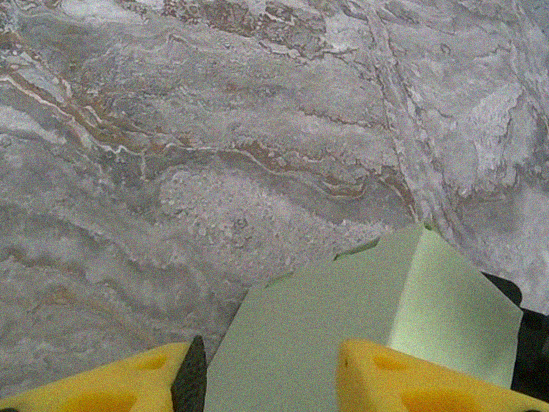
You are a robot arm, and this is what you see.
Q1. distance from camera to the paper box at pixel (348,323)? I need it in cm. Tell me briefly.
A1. 13.5 centimeters or so.

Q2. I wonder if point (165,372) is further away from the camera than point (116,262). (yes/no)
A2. No.

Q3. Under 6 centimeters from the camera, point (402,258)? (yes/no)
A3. No.

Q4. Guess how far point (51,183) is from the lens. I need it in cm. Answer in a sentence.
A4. I'd say 17.6 centimeters.

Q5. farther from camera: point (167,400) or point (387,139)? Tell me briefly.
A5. Point (387,139), I'd say.

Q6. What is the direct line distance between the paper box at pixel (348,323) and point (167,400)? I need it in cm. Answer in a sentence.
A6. My estimate is 7.8 centimeters.

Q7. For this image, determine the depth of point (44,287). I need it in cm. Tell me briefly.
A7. About 16.1 centimeters.

